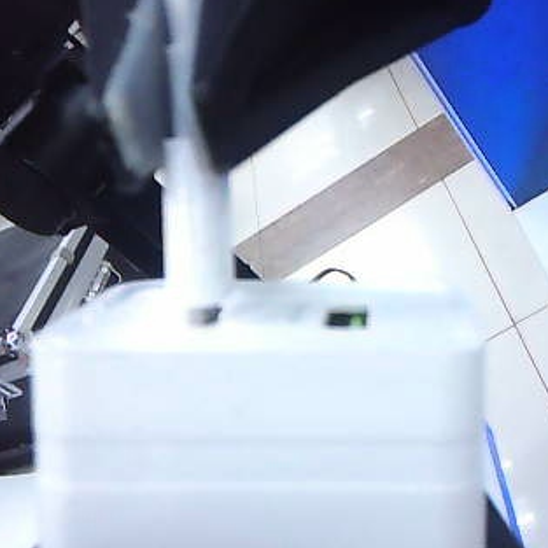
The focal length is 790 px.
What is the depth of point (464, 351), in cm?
8.0
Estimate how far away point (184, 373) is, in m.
0.078
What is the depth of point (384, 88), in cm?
267.7
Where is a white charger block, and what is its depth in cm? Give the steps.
Position in the image: (281, 454)
Opposite edges: (37, 444), (482, 444)
Span in pixels = 482 − 37 = 445 px
True span ≈ 4.4 cm
Distance from the camera = focal length × true span / span in pixels = 790 × 4.4 / 445 = 7.8 cm
